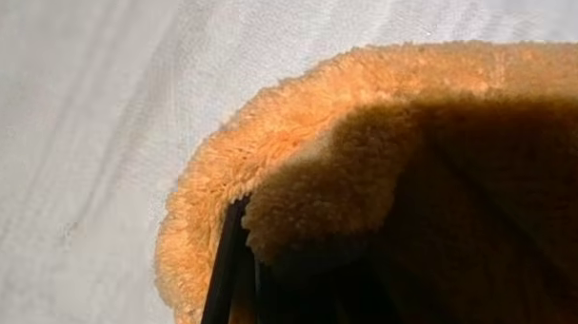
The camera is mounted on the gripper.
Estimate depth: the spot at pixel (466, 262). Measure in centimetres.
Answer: 14.0
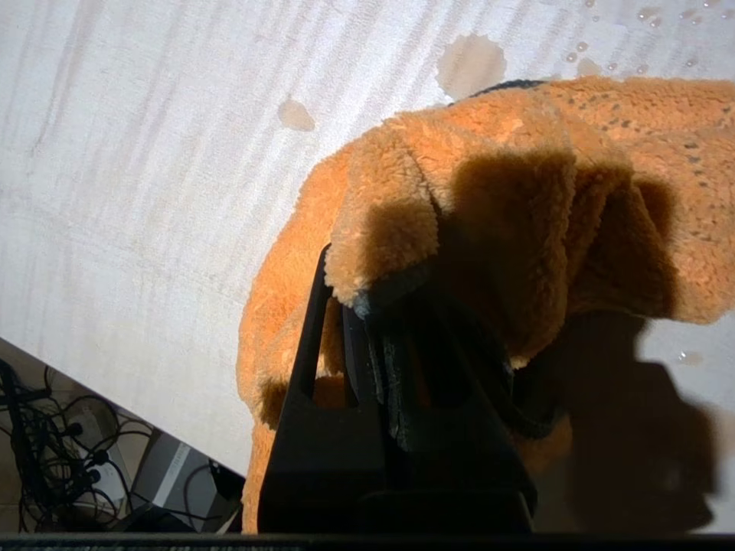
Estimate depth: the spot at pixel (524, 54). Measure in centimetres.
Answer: 16.0
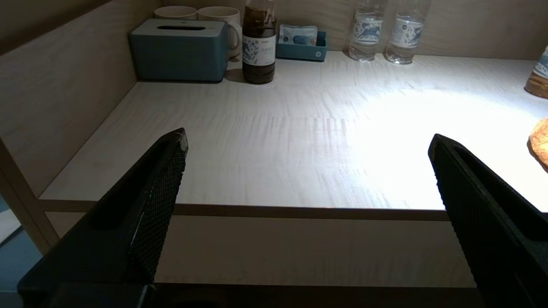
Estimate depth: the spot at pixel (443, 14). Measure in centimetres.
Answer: 74.1
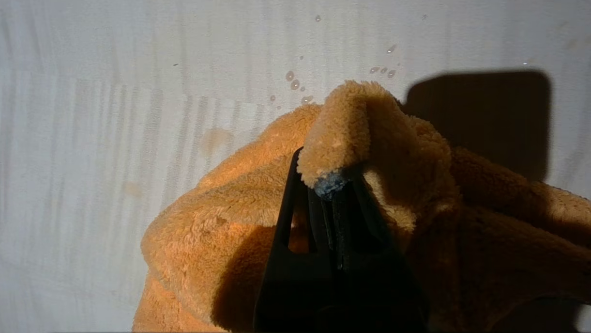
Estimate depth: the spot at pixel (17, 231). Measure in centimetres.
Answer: 21.0
